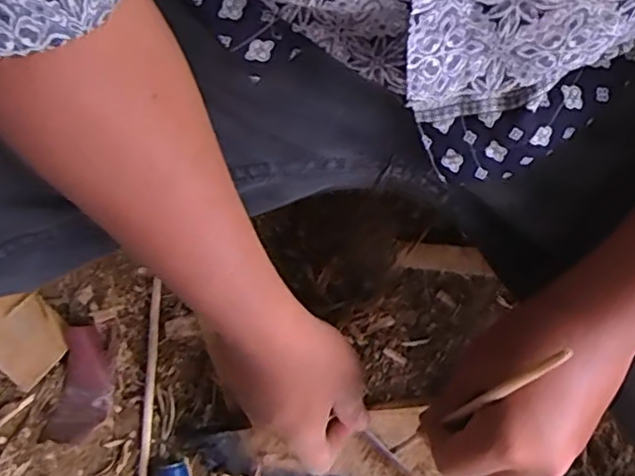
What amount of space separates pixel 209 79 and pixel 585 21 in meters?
0.178

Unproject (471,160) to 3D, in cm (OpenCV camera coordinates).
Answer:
(8.1, -4.1, 32.4)

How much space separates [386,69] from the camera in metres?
0.276

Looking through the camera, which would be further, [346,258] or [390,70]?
[346,258]

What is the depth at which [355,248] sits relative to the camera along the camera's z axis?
51.1cm

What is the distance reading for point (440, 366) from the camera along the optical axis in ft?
1.649

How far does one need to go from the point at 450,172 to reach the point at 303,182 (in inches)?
3.42

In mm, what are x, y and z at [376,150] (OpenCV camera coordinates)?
(34, -50, 349)

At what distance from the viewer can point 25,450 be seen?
0.495m

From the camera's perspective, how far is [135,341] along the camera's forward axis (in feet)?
1.654

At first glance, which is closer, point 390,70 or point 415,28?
point 415,28

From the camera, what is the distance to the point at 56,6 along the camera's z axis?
224mm

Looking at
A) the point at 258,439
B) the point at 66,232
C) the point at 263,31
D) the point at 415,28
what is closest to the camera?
the point at 415,28

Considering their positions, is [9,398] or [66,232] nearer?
[66,232]

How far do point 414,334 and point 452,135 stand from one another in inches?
9.25

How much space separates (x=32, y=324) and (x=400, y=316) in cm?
29.7

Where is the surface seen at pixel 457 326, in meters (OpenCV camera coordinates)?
(0.115, 0.073, 0.507)

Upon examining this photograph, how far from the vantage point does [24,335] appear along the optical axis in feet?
1.617

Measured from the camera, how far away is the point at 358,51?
282mm

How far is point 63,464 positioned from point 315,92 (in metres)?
0.372

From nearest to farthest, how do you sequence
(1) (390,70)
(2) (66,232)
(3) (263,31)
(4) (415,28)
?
(4) (415,28) → (1) (390,70) → (3) (263,31) → (2) (66,232)

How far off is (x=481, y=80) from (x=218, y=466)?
13.79 inches

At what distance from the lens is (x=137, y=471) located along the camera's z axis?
1.608ft
